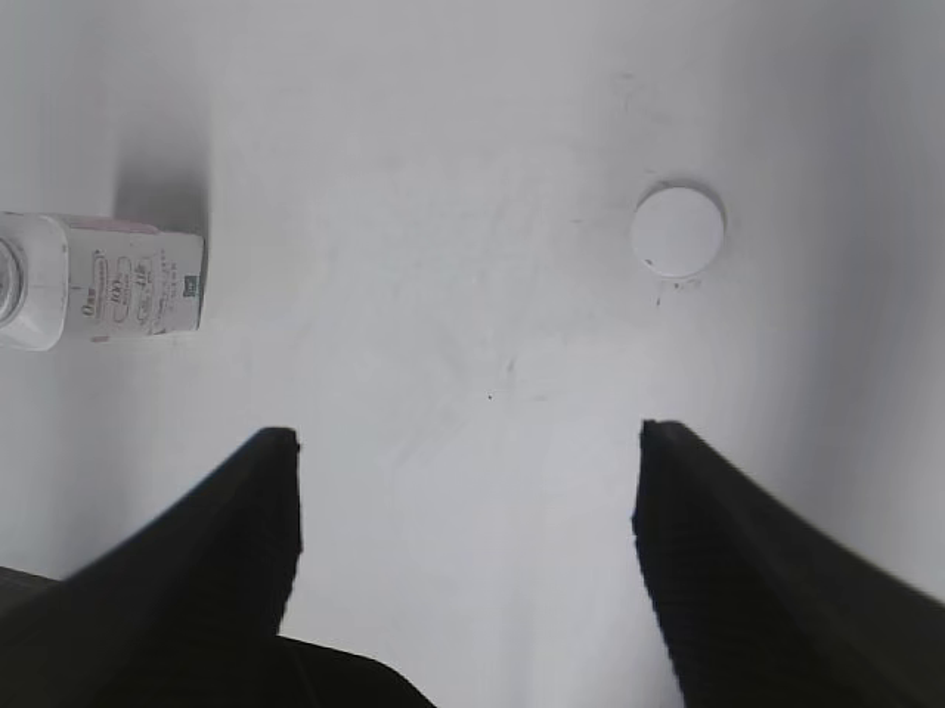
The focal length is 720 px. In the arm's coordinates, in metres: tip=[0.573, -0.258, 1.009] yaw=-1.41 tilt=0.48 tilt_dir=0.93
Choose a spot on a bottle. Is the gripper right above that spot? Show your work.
Bottle: pixel (96, 278)
Where the gripper would land: (624, 340)
Error right in the picture ~ -0.221 m
Error up in the picture ~ 0.030 m
Picture right, in the arm's axes = (cos(yaw), sin(yaw)) = (cos(-1.41), sin(-1.41)) = (0.160, -0.987)
Picture up, in the arm's axes = (-sin(yaw), cos(yaw)) = (0.987, 0.160)
Move = error right * picture right + error up * picture up = -0.221 * (0.160, -0.987) + 0.030 * (0.987, 0.160) = (-0.006, 0.223) m
New position = tip + move = (0.573, -0.258) + (-0.006, 0.223) = (0.567, -0.035) m
Length of the move = sqrt((-0.006)**2 + 0.223**2) = 0.223 m
Lined up (within 0.02 m)? 0.223 >= 0.02, so no
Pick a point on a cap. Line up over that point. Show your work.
Cap: pixel (678, 229)
Where the gripper would land: (624, 340)
Error right in the picture ~ 0.023 m
Error up in the picture ~ 0.050 m
Picture right, in the arm's axes = (cos(yaw), sin(yaw)) = (cos(-1.41), sin(-1.41)) = (0.160, -0.987)
Picture up, in the arm's axes = (-sin(yaw), cos(yaw)) = (0.987, 0.160)
Move = error right * picture right + error up * picture up = 0.023 * (0.160, -0.987) + 0.050 * (0.987, 0.160) = (0.053, -0.015) m
New position = tip + move = (0.573, -0.258) + (0.053, -0.015) = (0.626, -0.273) m
Length of the move = sqrt(0.053**2 + (-0.015)**2) = 0.055 m
Lined up to begin with (within 0.02 m)? 0.055 >= 0.02, so no
